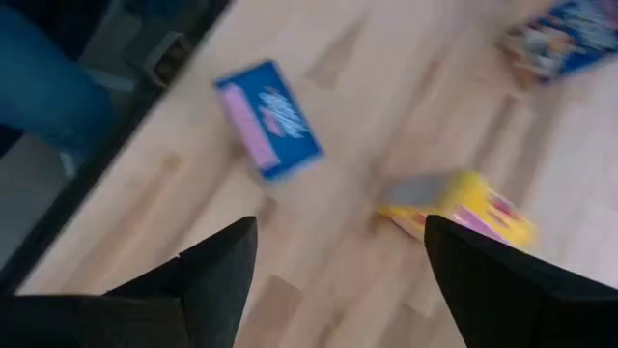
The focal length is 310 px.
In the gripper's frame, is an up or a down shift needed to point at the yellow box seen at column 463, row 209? You'd move down.
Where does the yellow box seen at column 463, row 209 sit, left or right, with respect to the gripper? I'd say right.
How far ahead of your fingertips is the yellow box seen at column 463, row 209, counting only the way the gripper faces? The yellow box seen at column 463, row 209 is 0.102 meters ahead.
